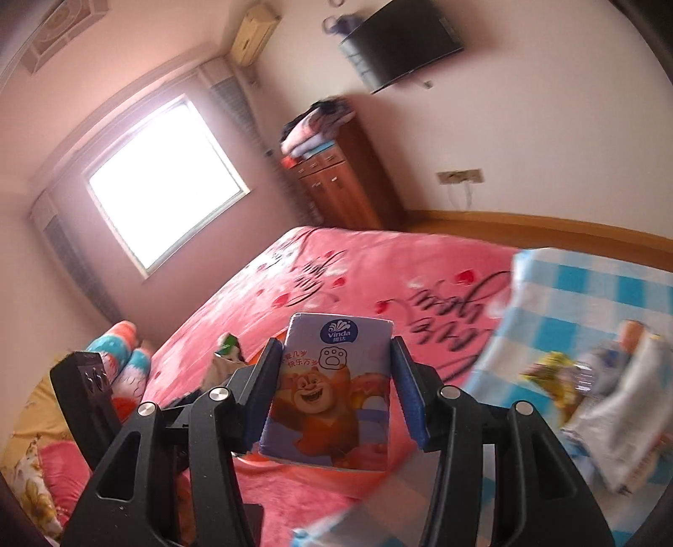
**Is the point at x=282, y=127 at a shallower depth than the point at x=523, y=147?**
No

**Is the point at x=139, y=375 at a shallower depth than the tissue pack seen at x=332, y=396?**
No

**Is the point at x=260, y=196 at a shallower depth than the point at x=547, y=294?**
No

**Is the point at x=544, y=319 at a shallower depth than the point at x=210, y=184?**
Yes

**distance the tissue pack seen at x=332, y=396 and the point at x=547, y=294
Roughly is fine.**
Roughly 37cm.

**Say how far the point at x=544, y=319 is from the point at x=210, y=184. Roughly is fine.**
~284cm

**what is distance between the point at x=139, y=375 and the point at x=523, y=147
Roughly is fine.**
240cm or so.

